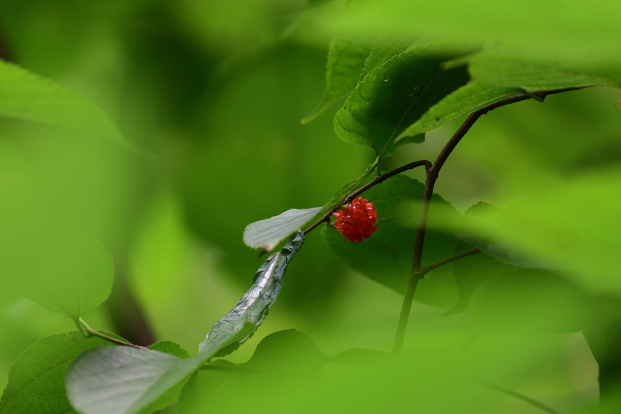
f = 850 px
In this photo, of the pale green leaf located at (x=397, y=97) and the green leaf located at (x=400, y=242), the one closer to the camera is the pale green leaf.
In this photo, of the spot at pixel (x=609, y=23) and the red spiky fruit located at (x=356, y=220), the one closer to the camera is the spot at pixel (x=609, y=23).
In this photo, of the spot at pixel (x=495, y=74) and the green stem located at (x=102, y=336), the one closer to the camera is the spot at pixel (x=495, y=74).
